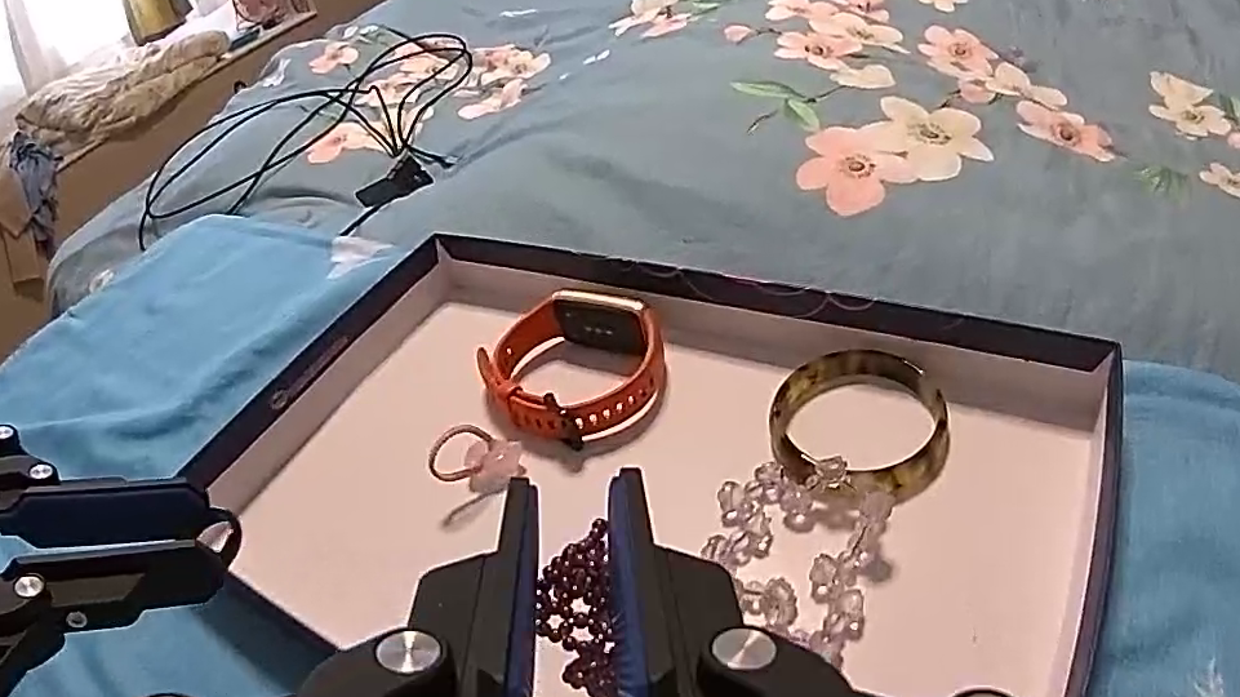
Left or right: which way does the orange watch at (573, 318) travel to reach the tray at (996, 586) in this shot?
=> right
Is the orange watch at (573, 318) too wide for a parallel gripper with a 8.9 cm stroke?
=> Nope
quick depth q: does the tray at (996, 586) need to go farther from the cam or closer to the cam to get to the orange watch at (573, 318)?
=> farther
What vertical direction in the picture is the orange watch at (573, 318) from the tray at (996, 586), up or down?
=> up
